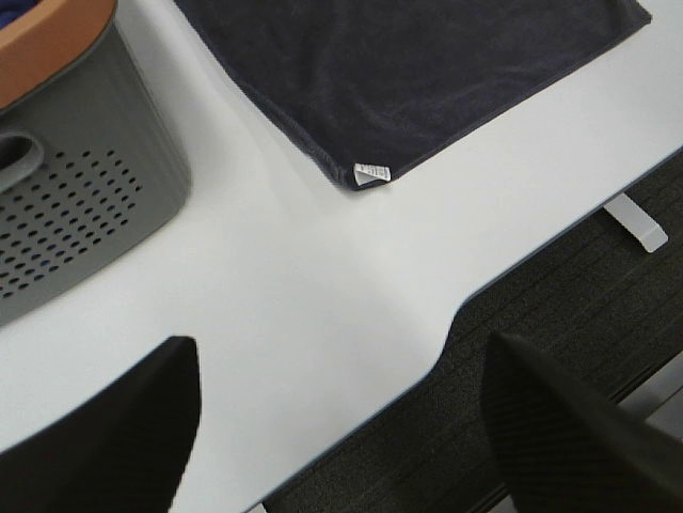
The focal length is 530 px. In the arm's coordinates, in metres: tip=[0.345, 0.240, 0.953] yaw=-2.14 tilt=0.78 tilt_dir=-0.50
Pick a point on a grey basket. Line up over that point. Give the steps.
Grey basket: at (75, 204)
Going straight down, the gripper lands at: (353, 430)
Offset right in the picture ≈ -0.162 m
Offset up in the picture ≈ 0.120 m
Picture right, in the arm's axes = (cos(yaw), sin(yaw)) = (cos(-2.14), sin(-2.14)) = (-0.539, -0.842)
Picture up, in the arm's axes = (-sin(yaw), cos(yaw)) = (0.842, -0.539)
Move = offset right · picture right + offset up · picture up = -0.162 · (-0.539, -0.842) + 0.120 · (0.842, -0.539) = (0.188, 0.072) m
New position = tip + move = (0.345, 0.240) + (0.188, 0.072) = (0.533, 0.312) m
Length of the move = √(0.188² + 0.072²) = 0.201 m
Lined up to begin with (within 0.02 m)? 0.201 ≥ 0.02, so no
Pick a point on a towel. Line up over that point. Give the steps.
Towel: at (416, 75)
Going straight down, the gripper lands at: (353, 430)
Offset right in the picture ≈ 0.053 m
Offset up in the picture ≈ 0.279 m
Picture right, in the arm's axes = (cos(yaw), sin(yaw)) = (cos(-2.14), sin(-2.14)) = (-0.539, -0.842)
Picture up, in the arm's axes = (-sin(yaw), cos(yaw)) = (0.842, -0.539)
Move = offset right · picture right + offset up · picture up = 0.053 · (-0.539, -0.842) + 0.279 · (0.842, -0.539) = (0.206, -0.195) m
New position = tip + move = (0.345, 0.240) + (0.206, -0.195) = (0.551, 0.045) m
Length of the move = √(0.206² + (-0.195)²) = 0.284 m
Lined up to begin with (within 0.02 m)? 0.284 ≥ 0.02, so no
